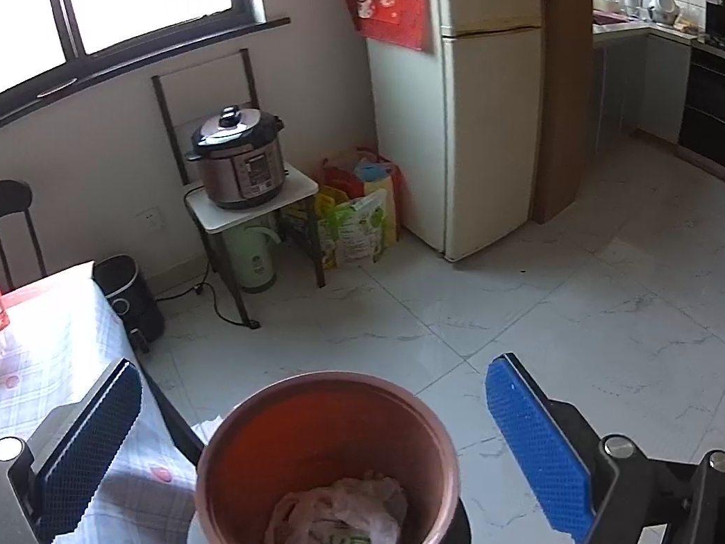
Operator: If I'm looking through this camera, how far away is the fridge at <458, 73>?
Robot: approximately 1.178 m
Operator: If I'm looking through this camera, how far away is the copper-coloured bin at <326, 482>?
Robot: approximately 0.520 m
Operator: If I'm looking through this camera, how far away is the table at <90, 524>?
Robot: approximately 0.274 m
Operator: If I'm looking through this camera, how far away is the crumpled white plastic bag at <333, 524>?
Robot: approximately 0.439 m
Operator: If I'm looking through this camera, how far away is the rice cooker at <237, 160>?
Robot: approximately 1.229 m
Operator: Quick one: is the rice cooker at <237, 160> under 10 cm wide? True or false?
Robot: false
